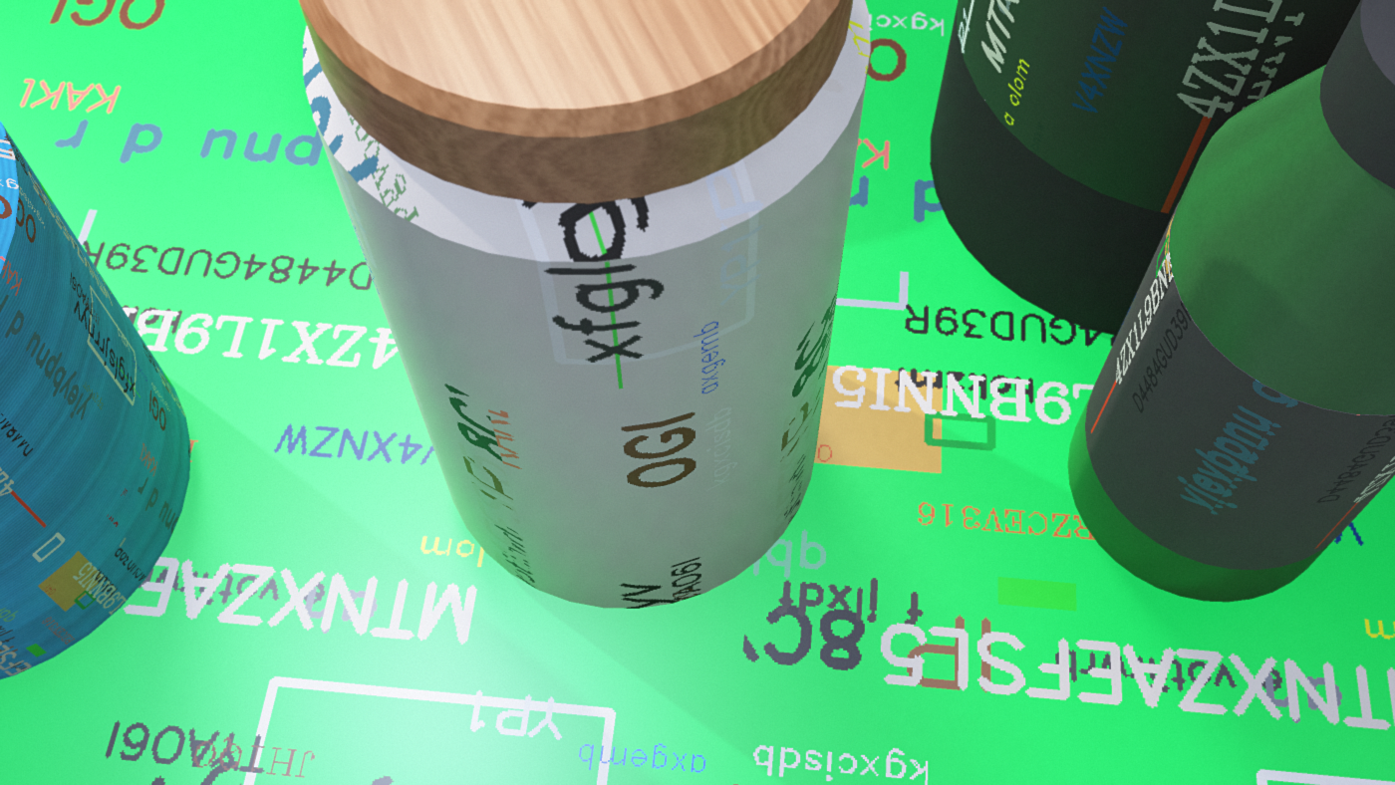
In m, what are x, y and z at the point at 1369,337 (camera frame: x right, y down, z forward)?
(0.086, -0.007, 0.186)

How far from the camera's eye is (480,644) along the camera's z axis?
25.5cm

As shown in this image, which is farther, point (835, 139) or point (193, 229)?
point (193, 229)

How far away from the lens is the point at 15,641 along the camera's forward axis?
239 millimetres

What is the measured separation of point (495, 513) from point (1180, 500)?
0.361 ft

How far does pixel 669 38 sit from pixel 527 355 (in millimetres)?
47

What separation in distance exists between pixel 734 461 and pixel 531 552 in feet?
0.143

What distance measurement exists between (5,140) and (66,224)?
23 millimetres

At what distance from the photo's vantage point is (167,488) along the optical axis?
0.255 m

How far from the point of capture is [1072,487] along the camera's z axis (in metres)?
0.268

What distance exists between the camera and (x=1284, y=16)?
0.208m

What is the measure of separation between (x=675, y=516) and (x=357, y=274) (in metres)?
0.107

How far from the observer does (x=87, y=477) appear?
22.8cm

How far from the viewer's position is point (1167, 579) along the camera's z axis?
0.255 m

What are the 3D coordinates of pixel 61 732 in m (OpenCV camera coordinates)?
(-0.109, 0.058, 0.248)

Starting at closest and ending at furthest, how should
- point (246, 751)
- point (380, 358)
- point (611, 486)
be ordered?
point (611, 486)
point (246, 751)
point (380, 358)

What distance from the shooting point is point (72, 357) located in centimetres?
21.7

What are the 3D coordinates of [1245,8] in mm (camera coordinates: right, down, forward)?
(79, -55, 209)

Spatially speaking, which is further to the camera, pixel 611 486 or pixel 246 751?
pixel 246 751

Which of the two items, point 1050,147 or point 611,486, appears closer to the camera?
point 611,486

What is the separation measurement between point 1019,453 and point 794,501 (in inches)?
1.90

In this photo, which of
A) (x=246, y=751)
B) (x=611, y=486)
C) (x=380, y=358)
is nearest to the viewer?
(x=611, y=486)

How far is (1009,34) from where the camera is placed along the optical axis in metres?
0.246
